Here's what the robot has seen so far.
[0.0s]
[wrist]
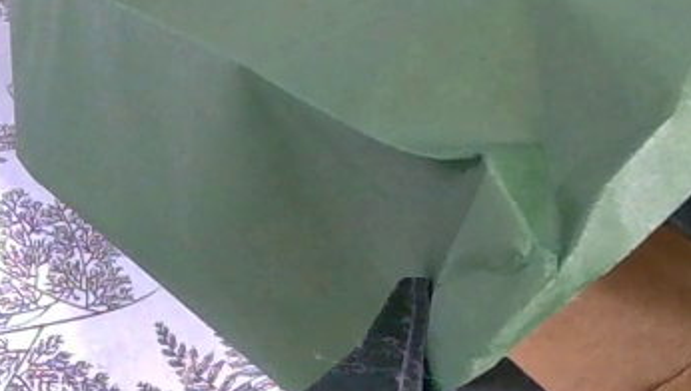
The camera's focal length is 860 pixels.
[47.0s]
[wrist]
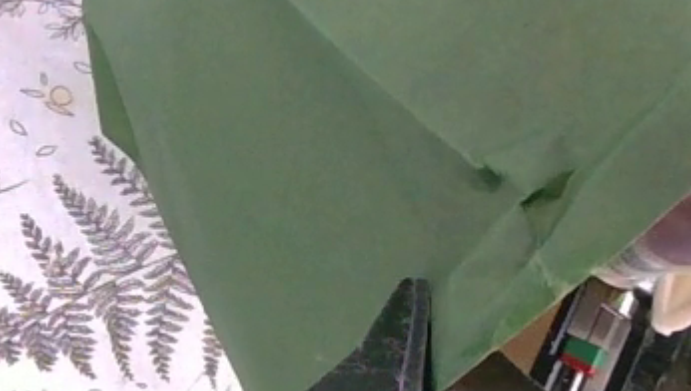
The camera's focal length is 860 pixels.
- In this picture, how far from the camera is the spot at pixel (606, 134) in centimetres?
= 11.1
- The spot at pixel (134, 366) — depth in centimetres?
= 32.1
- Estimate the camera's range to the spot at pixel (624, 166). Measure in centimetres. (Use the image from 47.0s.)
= 11.0
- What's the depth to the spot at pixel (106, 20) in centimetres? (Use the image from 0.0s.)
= 20.6
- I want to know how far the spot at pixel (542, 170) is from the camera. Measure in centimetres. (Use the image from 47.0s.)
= 11.4
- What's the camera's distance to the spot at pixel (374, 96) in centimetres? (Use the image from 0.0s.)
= 13.3
